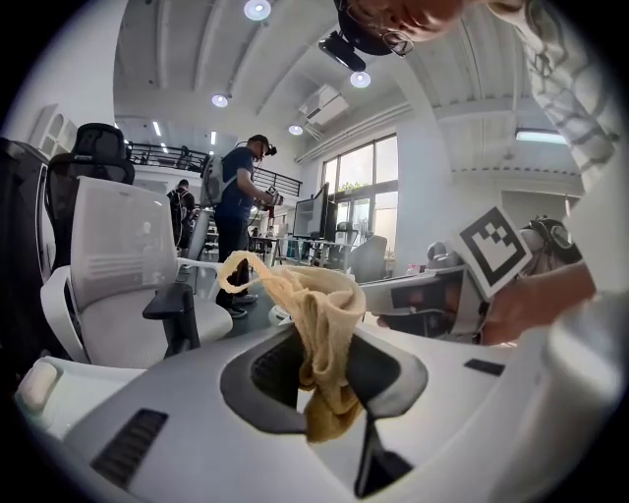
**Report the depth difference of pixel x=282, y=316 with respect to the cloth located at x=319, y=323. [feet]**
Just about 1.6 ft.

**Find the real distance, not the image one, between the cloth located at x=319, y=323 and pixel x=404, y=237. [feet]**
Straight line: 12.9 ft.

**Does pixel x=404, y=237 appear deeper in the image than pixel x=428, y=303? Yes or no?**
Yes

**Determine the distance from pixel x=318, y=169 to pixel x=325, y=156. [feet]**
I'd say 1.9 ft.

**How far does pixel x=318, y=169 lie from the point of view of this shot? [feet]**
That's 18.8 ft.

